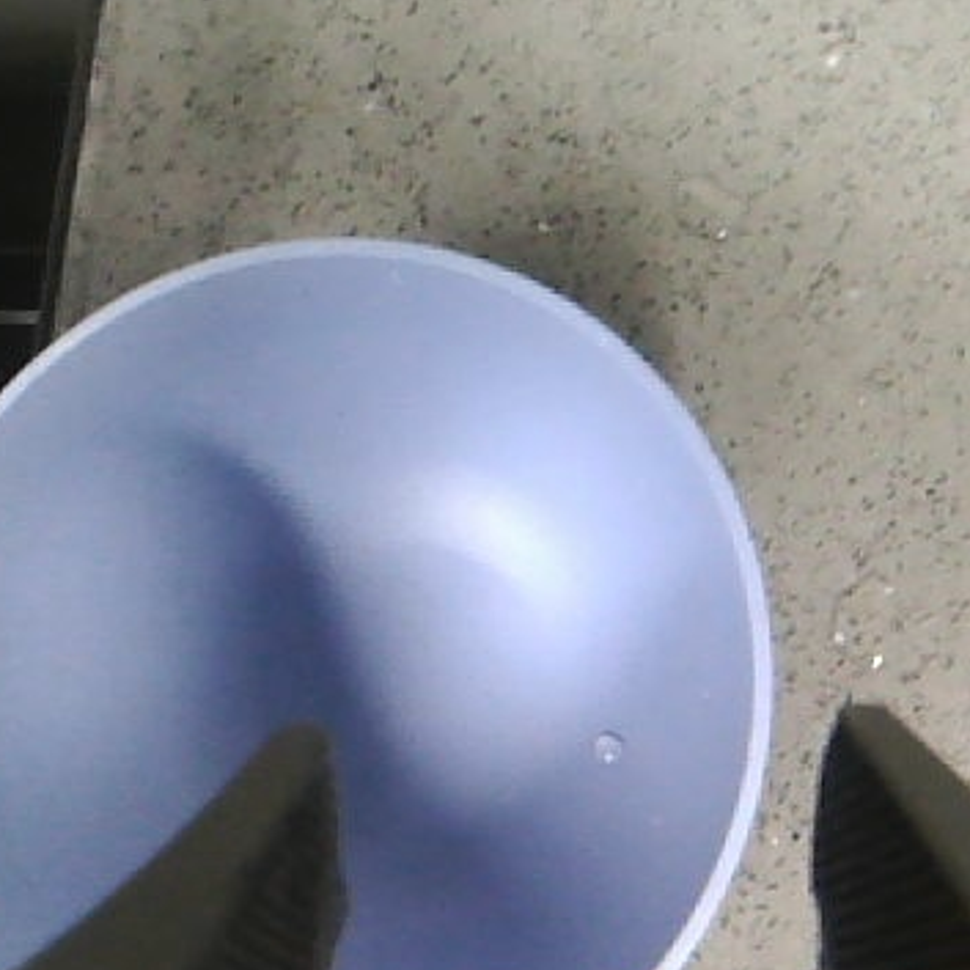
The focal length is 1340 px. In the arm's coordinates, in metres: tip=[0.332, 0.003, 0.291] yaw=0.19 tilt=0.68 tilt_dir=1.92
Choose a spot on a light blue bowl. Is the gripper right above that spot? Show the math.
Light blue bowl: pixel (366, 490)
Where the gripper would land: (678, 840)
Offset right in the picture ≈ -0.064 m
Offset up in the picture ≈ 0.073 m
Picture right, in the arm's axes = (cos(yaw), sin(yaw)) = (cos(0.19), sin(0.19)) = (0.982, 0.189)
Picture up, in the arm's axes = (-sin(yaw), cos(yaw)) = (-0.189, 0.982)
Move = offset right × picture right + offset up × picture up = -0.064 × (0.982, 0.189) + 0.073 × (-0.189, 0.982) = (-0.077, 0.060) m
Goal = tip + move = (0.332, 0.003) + (-0.077, 0.060) = (0.255, 0.063) m
Distance to move = √((-0.077)² + 0.060²) = 0.098 m
Lined up (within 0.02 m)? 0.098 ≥ 0.02, so no
